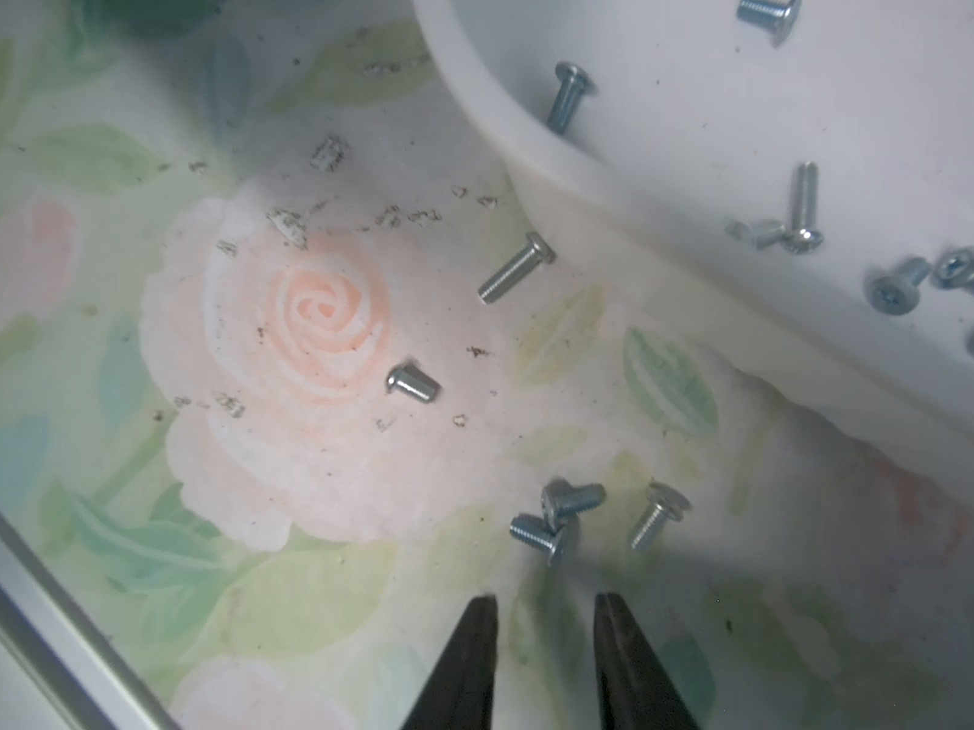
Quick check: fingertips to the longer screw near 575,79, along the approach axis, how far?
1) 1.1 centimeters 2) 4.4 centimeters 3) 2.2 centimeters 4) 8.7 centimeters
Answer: 4
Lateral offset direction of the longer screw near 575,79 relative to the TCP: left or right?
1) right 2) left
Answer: 1
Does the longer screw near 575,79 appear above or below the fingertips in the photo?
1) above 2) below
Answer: 1
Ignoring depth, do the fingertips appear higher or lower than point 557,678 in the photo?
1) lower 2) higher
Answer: 2
